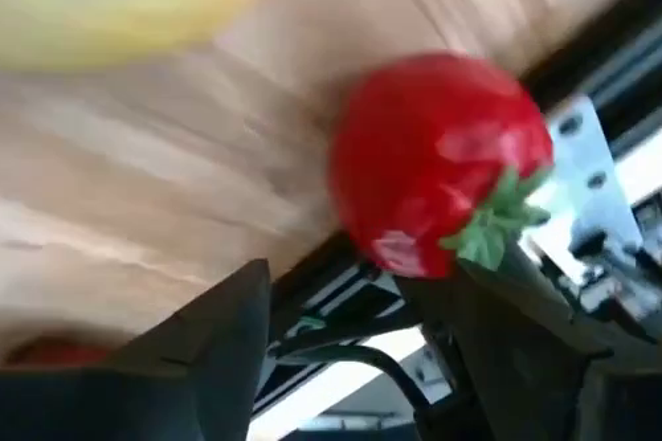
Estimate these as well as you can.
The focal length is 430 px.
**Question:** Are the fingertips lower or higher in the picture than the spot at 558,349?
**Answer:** higher

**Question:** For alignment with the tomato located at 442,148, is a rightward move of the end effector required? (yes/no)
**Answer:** yes

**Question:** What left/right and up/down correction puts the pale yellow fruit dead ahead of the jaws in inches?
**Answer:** left by 3.3 inches and up by 2.5 inches

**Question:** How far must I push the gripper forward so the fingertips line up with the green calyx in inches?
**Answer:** 0.6 inches

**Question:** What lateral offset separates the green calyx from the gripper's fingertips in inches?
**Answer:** right by 1.6 inches

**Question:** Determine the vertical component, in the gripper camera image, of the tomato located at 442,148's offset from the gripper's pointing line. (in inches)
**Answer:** up by 1.2 inches

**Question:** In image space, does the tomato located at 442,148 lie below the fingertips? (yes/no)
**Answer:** no

